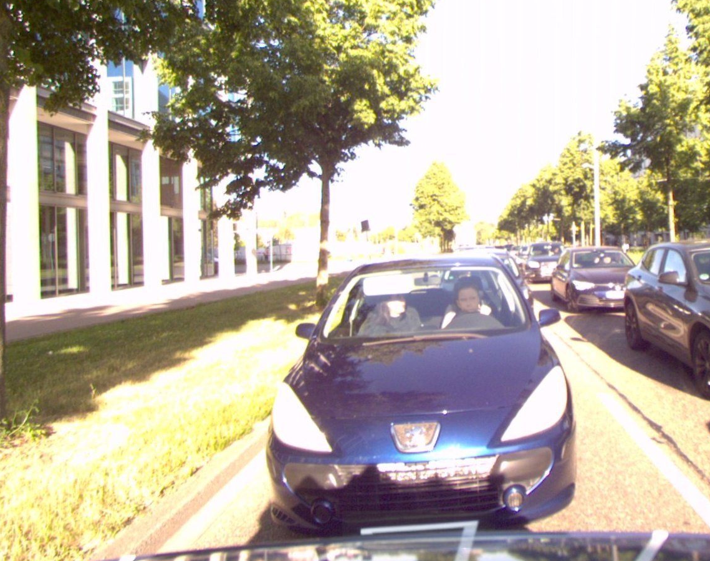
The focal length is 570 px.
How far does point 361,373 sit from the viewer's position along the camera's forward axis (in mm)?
3567

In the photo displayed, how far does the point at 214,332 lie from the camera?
40.4 ft

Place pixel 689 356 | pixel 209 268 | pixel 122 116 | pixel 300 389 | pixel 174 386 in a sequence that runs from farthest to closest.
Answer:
pixel 209 268, pixel 122 116, pixel 174 386, pixel 689 356, pixel 300 389

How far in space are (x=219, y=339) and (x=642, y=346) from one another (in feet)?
25.0

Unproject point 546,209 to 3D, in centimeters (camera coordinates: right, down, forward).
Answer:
(1908, -701, 5322)

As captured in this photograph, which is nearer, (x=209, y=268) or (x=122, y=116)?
(x=122, y=116)

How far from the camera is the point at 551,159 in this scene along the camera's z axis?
60.6 meters

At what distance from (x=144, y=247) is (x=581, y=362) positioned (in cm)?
2425

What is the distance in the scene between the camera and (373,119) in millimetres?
15229

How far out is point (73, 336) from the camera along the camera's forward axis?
11943 mm

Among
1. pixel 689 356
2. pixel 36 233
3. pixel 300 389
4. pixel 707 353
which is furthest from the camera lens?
pixel 36 233

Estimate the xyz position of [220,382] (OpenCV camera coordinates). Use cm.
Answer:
(-153, 122, 747)

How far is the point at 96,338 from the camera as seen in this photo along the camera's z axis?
12228 mm

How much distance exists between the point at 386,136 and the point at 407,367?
1164 centimetres

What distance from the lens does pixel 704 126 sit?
20.0 meters

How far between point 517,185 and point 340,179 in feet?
195

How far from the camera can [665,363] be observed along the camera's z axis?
7.00 metres

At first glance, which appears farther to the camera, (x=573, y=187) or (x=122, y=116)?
(x=573, y=187)

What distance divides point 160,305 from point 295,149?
7311 mm

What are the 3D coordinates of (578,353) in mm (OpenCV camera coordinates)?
(3377, 1112, 8089)

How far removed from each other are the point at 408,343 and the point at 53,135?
2441 cm

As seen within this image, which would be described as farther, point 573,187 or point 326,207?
point 573,187

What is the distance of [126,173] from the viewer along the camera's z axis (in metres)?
32.5
